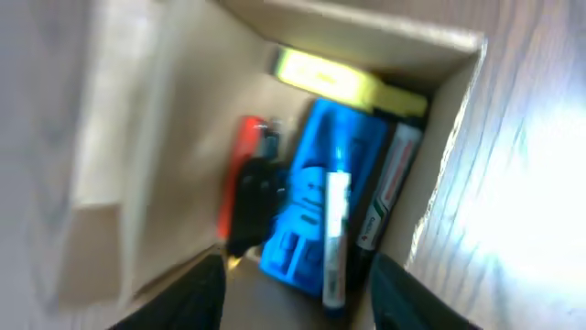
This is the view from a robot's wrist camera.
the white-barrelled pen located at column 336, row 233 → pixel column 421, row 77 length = 11.1 centimetres
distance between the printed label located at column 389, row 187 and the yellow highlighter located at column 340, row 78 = 8.4 centimetres
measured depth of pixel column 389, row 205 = 20.1 centimetres
